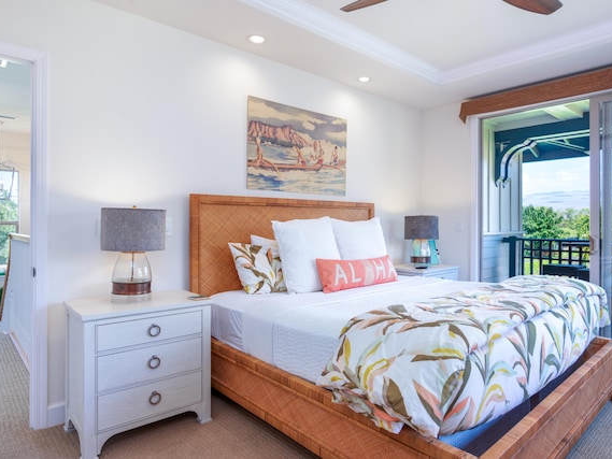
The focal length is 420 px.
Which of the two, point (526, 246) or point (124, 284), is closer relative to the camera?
point (124, 284)

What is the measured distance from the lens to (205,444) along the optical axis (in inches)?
85.1

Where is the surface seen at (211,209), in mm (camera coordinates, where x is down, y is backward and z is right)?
(-147, -3024, -679)

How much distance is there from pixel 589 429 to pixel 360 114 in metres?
3.13

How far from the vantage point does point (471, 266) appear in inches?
175

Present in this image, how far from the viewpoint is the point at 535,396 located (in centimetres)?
227

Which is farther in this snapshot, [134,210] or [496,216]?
[496,216]

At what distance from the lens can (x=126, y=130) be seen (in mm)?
2705

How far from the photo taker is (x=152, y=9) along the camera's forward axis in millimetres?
2640

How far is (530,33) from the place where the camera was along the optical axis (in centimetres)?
317

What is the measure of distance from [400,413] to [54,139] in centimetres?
235

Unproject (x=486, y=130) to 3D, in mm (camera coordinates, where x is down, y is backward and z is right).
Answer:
(-1183, -4963, 2160)

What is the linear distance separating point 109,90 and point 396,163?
2.96 meters

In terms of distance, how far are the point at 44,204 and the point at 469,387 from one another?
2364mm

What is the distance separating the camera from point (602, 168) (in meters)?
3.53

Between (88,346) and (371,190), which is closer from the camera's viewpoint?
(88,346)

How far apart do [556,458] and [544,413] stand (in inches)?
11.9

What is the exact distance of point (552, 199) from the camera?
6.71m

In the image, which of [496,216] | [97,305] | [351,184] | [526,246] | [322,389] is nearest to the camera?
[322,389]

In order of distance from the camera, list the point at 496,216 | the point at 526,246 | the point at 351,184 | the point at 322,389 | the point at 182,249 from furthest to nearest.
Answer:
the point at 526,246
the point at 496,216
the point at 351,184
the point at 182,249
the point at 322,389

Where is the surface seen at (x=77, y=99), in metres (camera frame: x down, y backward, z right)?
(-0.78, -2.52, -1.36)

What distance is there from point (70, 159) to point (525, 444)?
268 centimetres

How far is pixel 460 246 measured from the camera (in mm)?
4558
